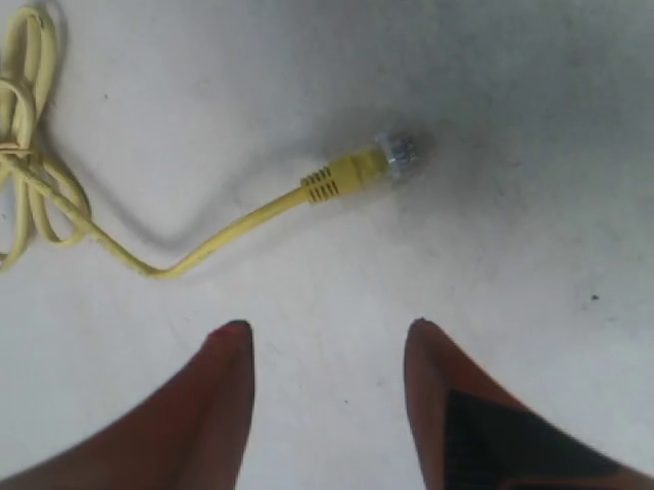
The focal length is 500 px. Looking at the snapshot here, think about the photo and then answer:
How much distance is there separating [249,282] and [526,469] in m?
0.148

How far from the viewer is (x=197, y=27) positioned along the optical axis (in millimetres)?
201

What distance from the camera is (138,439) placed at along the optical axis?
70 mm

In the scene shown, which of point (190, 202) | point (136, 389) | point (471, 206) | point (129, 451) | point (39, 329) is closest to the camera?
point (129, 451)

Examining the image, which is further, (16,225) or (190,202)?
(16,225)

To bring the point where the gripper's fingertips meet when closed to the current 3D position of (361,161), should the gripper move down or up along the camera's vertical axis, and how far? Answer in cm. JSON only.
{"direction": "up", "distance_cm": 5.1}

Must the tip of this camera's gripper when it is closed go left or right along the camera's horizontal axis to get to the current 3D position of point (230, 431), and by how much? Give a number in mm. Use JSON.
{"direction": "left", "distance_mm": 20}

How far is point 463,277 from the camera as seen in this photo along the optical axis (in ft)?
0.530

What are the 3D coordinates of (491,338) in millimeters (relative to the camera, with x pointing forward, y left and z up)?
(159, -52, -37)

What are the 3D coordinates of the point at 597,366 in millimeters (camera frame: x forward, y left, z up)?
(146, -78, -42)

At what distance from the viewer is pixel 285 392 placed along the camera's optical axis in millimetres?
197

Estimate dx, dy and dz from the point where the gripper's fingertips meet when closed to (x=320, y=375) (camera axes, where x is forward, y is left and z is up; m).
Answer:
(0.069, 0.004, -0.026)

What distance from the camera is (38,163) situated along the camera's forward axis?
0.768 feet

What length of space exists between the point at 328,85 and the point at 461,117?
48mm

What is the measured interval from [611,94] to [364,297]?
9.7cm

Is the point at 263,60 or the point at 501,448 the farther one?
the point at 263,60

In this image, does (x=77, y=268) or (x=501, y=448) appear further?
(x=77, y=268)

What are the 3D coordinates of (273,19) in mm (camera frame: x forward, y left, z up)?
(185, 19, 74)

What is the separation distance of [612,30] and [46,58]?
8.82 inches

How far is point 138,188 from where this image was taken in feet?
0.733

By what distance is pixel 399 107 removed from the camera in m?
0.166

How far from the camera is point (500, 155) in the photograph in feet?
0.503

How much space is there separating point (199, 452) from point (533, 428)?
0.050m

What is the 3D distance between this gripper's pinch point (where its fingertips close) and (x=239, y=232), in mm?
64

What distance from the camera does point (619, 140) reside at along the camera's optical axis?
0.456ft

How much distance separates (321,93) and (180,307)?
0.111 m

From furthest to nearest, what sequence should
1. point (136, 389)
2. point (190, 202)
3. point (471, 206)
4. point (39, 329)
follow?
point (39, 329), point (136, 389), point (190, 202), point (471, 206)
